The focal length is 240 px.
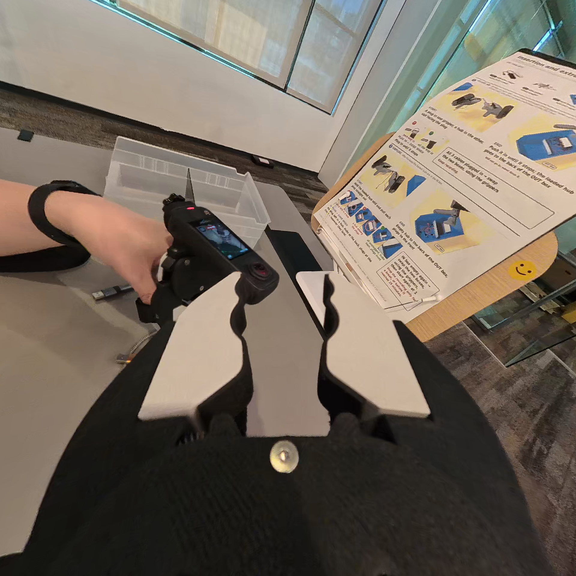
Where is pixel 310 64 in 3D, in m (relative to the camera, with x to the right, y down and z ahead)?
(0.239, -2.388, 2.583)

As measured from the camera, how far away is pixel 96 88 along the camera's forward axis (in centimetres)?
204.1

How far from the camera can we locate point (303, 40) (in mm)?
2411

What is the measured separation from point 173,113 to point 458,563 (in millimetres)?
3156

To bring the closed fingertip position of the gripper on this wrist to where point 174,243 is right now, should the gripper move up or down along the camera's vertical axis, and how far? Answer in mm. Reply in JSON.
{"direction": "up", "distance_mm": 36}

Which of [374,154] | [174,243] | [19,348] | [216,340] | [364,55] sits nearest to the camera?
[216,340]

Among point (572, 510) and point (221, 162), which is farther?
point (221, 162)

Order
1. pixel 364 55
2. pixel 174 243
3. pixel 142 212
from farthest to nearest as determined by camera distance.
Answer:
1. pixel 364 55
2. pixel 142 212
3. pixel 174 243

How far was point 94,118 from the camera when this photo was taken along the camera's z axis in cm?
211.9

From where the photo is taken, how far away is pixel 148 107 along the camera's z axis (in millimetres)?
2270

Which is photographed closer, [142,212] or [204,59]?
[142,212]

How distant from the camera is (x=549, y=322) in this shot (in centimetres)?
354.9

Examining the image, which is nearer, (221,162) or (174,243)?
(174,243)

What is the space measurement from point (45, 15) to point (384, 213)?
9.316 ft

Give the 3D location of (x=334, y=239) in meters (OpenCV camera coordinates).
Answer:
(0.090, -0.094, 0.468)

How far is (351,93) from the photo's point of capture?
9.629 ft

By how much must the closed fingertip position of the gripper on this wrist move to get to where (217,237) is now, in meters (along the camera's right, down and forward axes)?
(-0.063, -0.040, 0.076)

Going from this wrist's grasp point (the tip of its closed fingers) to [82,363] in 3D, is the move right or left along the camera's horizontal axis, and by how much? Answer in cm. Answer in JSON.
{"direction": "left", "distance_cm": 25.2}

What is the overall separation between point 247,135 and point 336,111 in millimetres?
1176

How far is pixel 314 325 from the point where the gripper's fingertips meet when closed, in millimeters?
373

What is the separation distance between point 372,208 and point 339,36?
3250 mm

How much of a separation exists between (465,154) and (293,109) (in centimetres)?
309.7

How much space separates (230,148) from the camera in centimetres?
289.9

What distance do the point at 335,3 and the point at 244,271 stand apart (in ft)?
11.330

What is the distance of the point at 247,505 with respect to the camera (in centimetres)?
4.4

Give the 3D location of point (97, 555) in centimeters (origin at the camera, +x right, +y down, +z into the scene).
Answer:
(-3.0, 4.3, 3.8)

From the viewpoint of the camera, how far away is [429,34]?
2.546 meters
